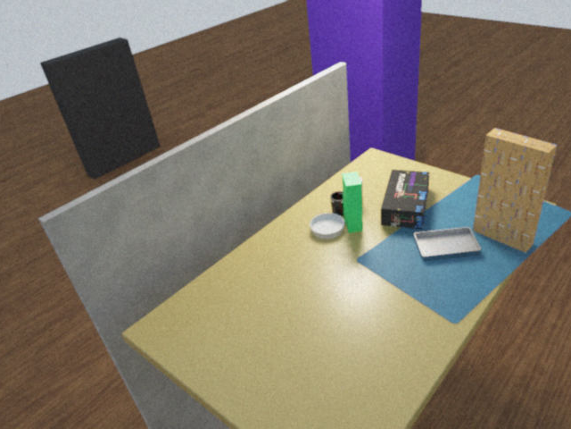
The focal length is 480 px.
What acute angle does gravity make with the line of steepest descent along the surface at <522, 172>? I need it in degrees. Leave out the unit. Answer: 0
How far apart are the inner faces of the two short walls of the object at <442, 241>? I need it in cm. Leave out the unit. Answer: 13
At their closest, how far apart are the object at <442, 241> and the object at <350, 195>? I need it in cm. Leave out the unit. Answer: 13
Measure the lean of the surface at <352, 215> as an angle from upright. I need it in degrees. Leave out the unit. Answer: 1
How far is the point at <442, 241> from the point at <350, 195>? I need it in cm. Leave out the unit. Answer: 25
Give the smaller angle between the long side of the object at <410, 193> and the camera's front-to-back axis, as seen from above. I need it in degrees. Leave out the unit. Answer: 23
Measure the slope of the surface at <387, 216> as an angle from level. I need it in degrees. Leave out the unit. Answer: 90
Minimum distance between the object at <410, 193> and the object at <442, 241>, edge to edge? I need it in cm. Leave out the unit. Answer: 3
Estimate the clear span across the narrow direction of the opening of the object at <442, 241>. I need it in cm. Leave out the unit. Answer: 8
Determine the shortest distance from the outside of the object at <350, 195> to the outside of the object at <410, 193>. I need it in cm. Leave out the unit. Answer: 5
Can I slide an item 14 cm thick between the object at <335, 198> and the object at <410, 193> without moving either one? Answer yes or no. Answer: No.
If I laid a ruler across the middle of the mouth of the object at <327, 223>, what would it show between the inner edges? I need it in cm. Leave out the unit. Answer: 8
